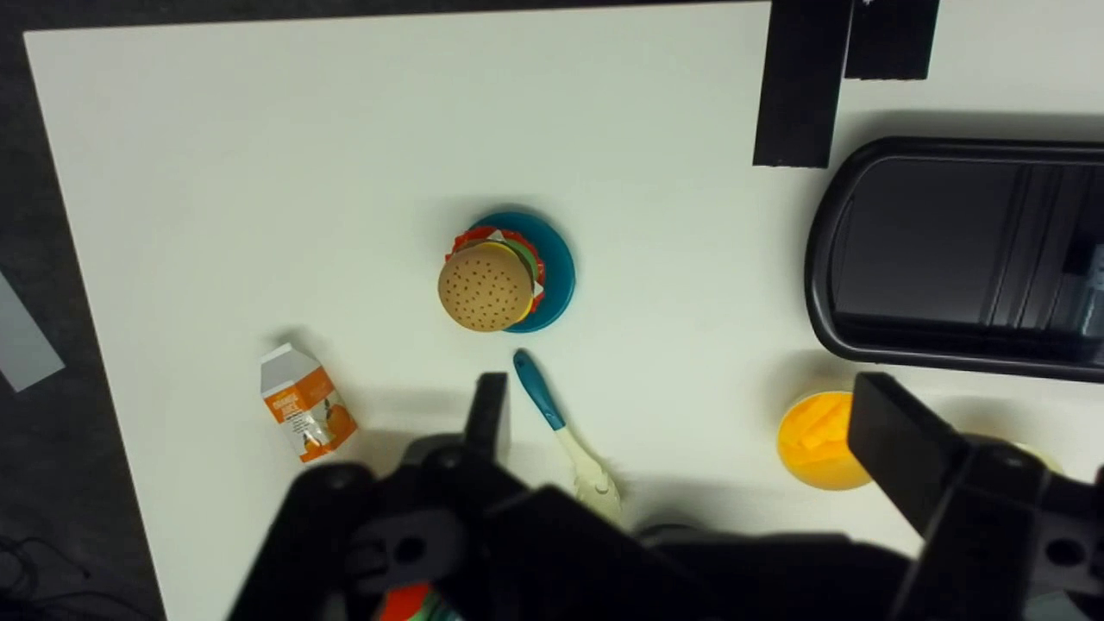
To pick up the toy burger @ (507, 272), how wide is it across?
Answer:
4.1 inches
